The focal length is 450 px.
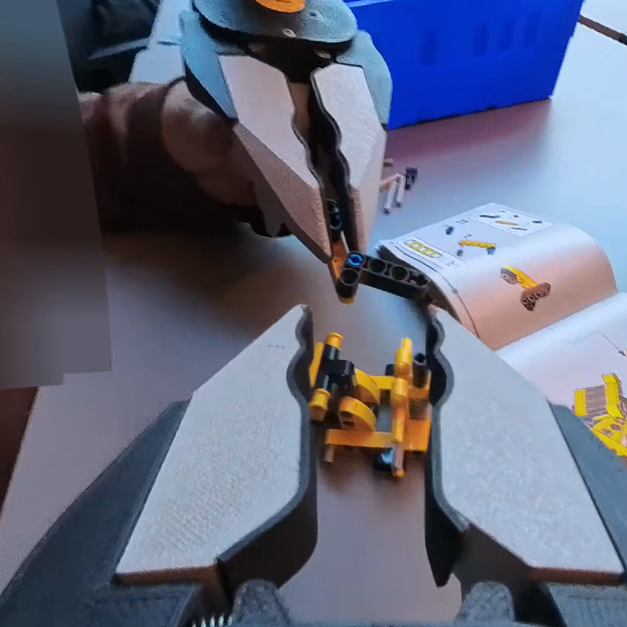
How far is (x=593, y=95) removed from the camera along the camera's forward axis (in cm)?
42.8

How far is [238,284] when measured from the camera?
0.308m

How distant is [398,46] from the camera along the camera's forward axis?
0.383m

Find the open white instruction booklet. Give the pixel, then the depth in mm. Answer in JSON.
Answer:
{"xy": [582, 340], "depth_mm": 217}

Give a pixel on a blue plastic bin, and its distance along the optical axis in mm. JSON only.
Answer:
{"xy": [467, 46], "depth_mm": 389}

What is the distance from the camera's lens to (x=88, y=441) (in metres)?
0.237

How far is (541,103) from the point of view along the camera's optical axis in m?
0.431

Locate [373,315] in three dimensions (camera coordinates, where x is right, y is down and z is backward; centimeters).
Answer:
(3.8, 0.2, -26.6)

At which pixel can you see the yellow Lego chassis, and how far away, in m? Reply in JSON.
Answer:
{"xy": [372, 409], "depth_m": 0.208}

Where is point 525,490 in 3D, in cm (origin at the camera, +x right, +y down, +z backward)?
(3.6, 3.0, -6.8)

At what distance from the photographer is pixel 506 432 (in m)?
0.080

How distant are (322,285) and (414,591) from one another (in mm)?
187

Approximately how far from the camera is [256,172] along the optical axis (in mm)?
184

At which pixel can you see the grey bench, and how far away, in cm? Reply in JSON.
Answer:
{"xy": [617, 178], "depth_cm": 32.3}

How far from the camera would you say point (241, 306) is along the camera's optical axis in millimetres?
291
